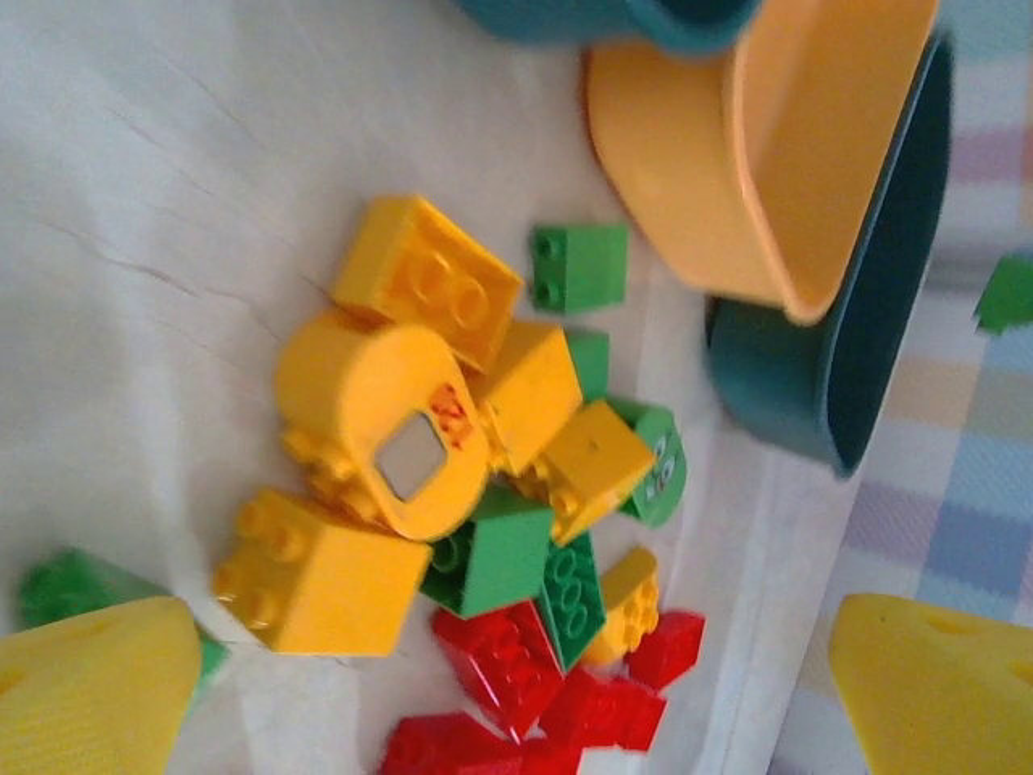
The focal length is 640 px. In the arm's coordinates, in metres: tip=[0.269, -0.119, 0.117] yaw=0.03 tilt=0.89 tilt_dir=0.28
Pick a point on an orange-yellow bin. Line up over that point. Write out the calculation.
Orange-yellow bin: at (707, 176)
Spot straight below the gripper: (200, 468)
Error right in the picture ≈ 0.147 m
Error up in the picture ≈ 0.073 m
Picture right, in the arm's axes = (cos(yaw), sin(yaw)) = (cos(0.03), sin(0.03)) = (1.000, 0.030)
Picture up, in the arm's axes = (-sin(yaw), cos(yaw)) = (-0.030, 1.000)
Move = error right * picture right + error up * picture up = 0.147 * (1.000, 0.030) + 0.073 * (-0.030, 1.000) = (0.145, 0.077) m
Goal = tip + move = (0.269, -0.119) + (0.145, 0.077) = (0.414, -0.042) m
Distance to move = sqrt(0.145^2 + 0.077^2) = 0.164 m
Lined up to begin with (within 0.02 m)? 0.164 >= 0.02, so no
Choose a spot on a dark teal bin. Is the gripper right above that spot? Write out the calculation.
Dark teal bin: at (680, 25)
Spot straight below the gripper: (200, 468)
Error right in the picture ≈ 0.091 m
Error up in the picture ≈ 0.103 m
Picture right, in the arm's axes = (cos(yaw), sin(yaw)) = (cos(0.03), sin(0.03)) = (1.000, 0.030)
Picture up, in the arm's axes = (-sin(yaw), cos(yaw)) = (-0.030, 1.000)
Move = error right * picture right + error up * picture up = 0.091 * (1.000, 0.030) + 0.103 * (-0.030, 1.000) = (0.088, 0.106) m
Goal = tip + move = (0.269, -0.119) + (0.088, 0.106) = (0.357, -0.013) m
Distance to move = sqrt(0.088^2 + 0.106^2) = 0.138 m
Lined up (within 0.02 m)? 0.138 >= 0.02, so no
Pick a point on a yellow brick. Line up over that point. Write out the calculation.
Yellow brick: at (414, 270)
Spot straight below the gripper: (200, 468)
Error right in the picture ≈ 0.050 m
Error up in the picture ≈ 0.047 m
Picture right, in the arm's axes = (cos(yaw), sin(yaw)) = (cos(0.03), sin(0.03)) = (1.000, 0.030)
Picture up, in the arm's axes = (-sin(yaw), cos(yaw)) = (-0.030, 1.000)
Move = error right * picture right + error up * picture up = 0.050 * (1.000, 0.030) + 0.047 * (-0.030, 1.000) = (0.049, 0.049) m
Goal = tip + move = (0.269, -0.119) + (0.049, 0.049) = (0.318, -0.070) m
Distance to move = sqrt(0.049^2 + 0.049^2) = 0.069 m
Lined up to begin with (within 0.02 m)? 0.069 >= 0.02, so no
